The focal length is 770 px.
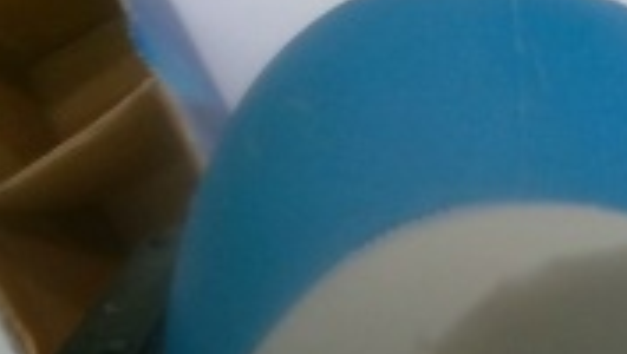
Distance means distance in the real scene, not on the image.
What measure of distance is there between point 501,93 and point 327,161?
20 millimetres

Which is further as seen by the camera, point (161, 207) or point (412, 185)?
point (161, 207)

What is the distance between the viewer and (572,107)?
0.083 m

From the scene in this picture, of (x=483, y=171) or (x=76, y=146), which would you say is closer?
(x=483, y=171)

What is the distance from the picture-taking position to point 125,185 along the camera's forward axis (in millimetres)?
435

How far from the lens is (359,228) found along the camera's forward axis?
0.079 m

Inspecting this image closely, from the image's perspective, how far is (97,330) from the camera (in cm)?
9.1

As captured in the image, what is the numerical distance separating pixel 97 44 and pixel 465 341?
43.7 centimetres

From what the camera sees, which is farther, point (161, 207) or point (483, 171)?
point (161, 207)

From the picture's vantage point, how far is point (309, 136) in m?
0.087

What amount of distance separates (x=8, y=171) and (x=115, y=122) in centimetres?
10.1

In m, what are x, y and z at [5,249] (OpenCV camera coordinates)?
(-0.128, 0.031, 0.324)

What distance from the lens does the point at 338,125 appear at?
8.6cm

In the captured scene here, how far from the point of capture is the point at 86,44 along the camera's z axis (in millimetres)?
464

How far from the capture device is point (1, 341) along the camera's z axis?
47.2 centimetres

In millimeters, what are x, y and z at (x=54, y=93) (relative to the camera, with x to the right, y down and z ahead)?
(-152, -48, 465)

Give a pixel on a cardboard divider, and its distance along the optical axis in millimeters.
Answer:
(72, 161), 319 millimeters
